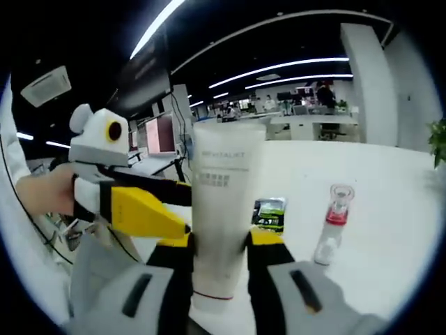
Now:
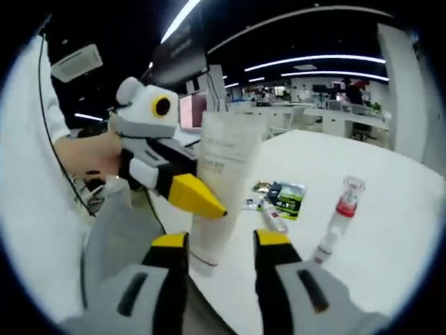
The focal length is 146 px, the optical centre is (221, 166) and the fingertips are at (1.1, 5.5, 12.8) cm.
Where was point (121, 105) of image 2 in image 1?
[75, 133]
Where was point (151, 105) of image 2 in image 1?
[103, 130]
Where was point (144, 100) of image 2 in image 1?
[96, 126]
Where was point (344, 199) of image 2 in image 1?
[333, 209]
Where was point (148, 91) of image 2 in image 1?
[99, 117]
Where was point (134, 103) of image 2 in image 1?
[86, 130]
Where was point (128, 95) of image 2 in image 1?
[81, 123]
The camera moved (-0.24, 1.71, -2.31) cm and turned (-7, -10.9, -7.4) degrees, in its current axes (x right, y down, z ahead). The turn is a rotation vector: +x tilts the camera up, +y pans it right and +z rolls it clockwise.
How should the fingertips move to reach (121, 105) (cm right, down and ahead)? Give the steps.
Match in image 1: (75, 133)
Lens distortion: too large to triangulate
Estimated depth: about 14.0 cm
Right of the camera: about -12.5 cm
Down from the camera: about -7.7 cm
From the fingertips = (right, down, depth) - fingertips = (-12.5, -7.7, 14.0) - (1.1, 5.5, 12.8) = (-13.6, -13.2, 1.2) cm
Between the fingers? no
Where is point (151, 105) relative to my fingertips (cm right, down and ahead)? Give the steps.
Match in image 1: (103, 130)
Lens distortion: too large to triangulate
Estimated depth: about 14.2 cm
Right of the camera: about -7.9 cm
Down from the camera: about -7.0 cm
From the fingertips = (right, down, depth) - fingertips = (-7.9, -7.0, 14.2) - (1.1, 5.5, 12.8) = (-9.0, -12.5, 1.4) cm
Between the fingers? no
